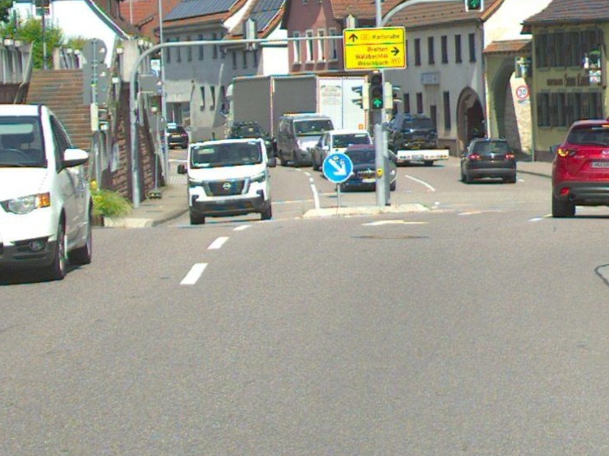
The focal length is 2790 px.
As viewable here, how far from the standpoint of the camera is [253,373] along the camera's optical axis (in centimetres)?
1566

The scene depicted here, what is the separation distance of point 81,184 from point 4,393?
1066 cm

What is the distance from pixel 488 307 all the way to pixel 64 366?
211 inches

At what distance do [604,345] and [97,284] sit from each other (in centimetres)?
711

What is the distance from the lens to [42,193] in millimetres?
25031

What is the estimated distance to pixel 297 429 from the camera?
13.0 m

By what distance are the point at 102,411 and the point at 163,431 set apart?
0.83 m

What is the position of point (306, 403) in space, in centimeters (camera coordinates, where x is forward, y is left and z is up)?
(1406, -1, -88)

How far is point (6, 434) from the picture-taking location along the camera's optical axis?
1286cm

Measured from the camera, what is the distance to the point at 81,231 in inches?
939

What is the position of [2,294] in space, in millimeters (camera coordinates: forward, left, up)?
(23126, 2470, -538)

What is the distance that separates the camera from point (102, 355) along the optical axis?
54.5 feet

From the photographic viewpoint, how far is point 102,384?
49.3 ft

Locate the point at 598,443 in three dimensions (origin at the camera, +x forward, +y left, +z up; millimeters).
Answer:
(12304, -1297, -949)

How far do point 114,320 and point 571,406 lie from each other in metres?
6.04

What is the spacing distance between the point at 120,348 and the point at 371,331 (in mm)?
2053

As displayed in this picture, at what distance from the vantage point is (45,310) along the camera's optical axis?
67.9 feet

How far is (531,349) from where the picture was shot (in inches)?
677
